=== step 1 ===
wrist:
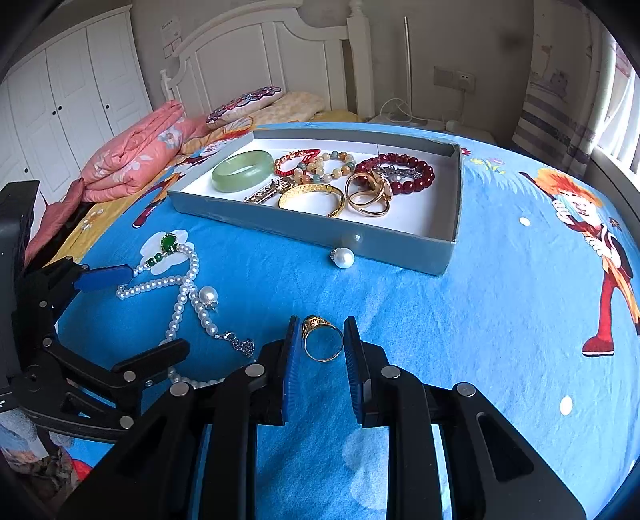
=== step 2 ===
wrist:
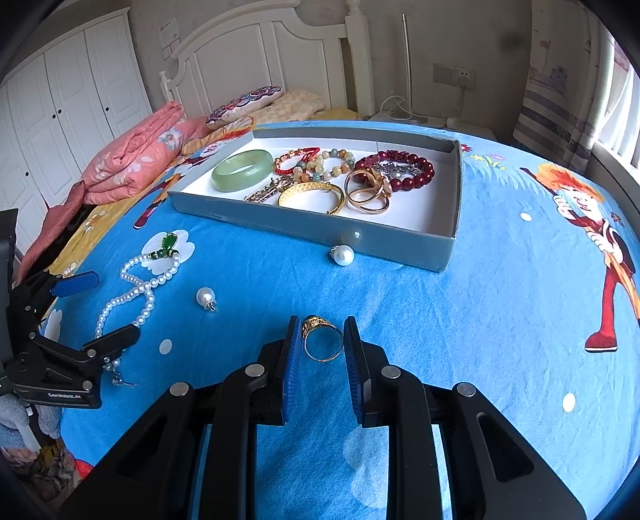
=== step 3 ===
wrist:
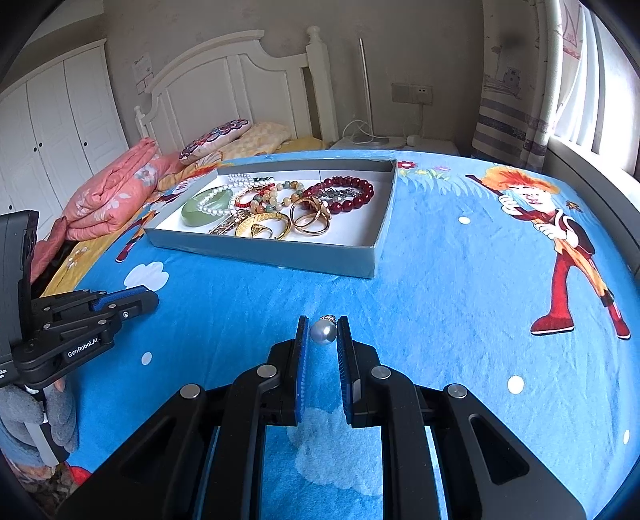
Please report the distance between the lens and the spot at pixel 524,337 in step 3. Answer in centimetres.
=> 12.3 cm
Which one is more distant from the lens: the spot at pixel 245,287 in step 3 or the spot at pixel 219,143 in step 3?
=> the spot at pixel 219,143 in step 3
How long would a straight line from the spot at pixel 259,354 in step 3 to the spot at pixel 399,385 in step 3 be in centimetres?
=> 10.9 cm
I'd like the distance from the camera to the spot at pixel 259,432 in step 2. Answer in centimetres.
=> 10.3 cm
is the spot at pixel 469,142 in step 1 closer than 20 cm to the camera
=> no
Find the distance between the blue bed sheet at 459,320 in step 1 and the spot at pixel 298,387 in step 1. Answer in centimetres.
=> 10.1 cm
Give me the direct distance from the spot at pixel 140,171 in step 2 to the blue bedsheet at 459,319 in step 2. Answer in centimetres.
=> 114.9 cm
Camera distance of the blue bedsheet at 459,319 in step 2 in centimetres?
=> 12.8 cm
